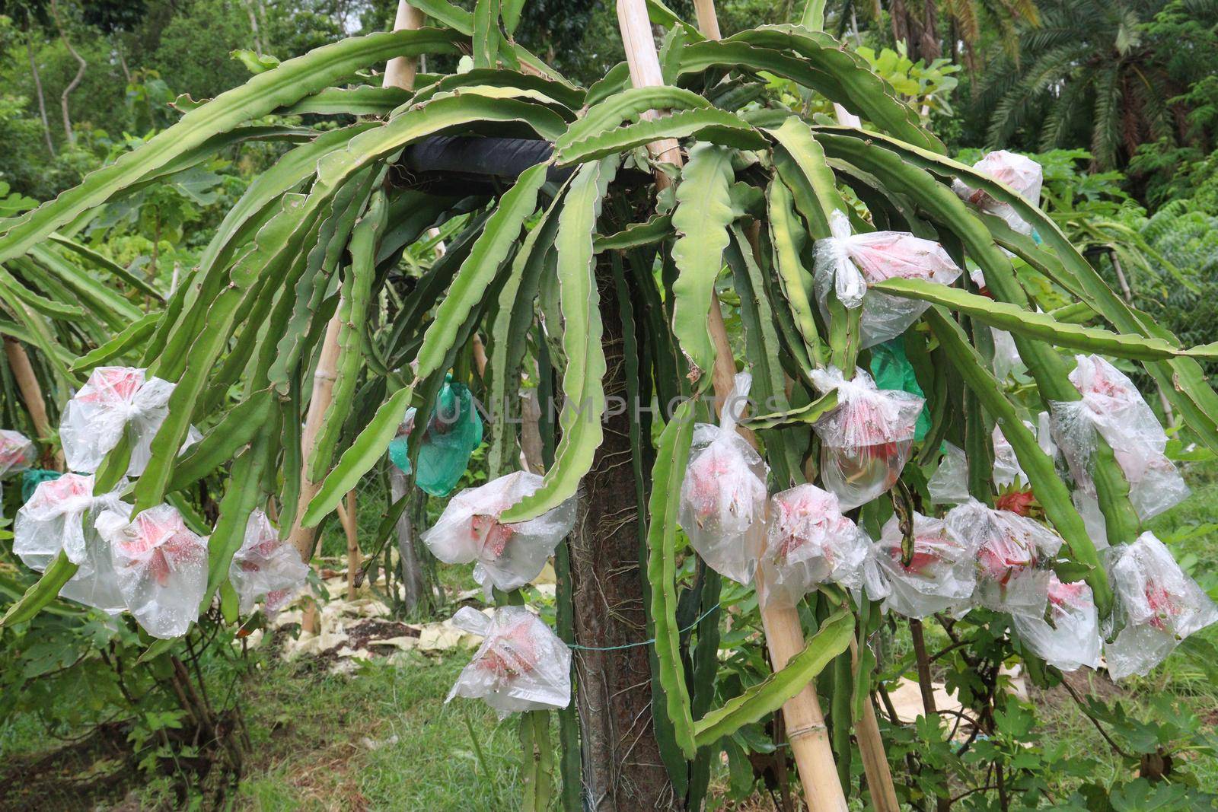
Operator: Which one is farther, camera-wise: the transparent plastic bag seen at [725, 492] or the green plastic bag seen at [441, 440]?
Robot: the green plastic bag
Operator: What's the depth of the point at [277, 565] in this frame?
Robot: 1.66 metres
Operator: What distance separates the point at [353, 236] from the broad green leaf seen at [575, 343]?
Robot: 0.36 metres
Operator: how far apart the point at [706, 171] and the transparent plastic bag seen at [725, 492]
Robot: 0.37 metres
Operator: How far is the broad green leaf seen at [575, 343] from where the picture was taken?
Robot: 1.41 metres
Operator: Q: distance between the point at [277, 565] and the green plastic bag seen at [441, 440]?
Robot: 0.34 metres
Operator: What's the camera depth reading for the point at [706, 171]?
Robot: 1.50 metres
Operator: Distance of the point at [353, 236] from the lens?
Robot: 1.59 metres
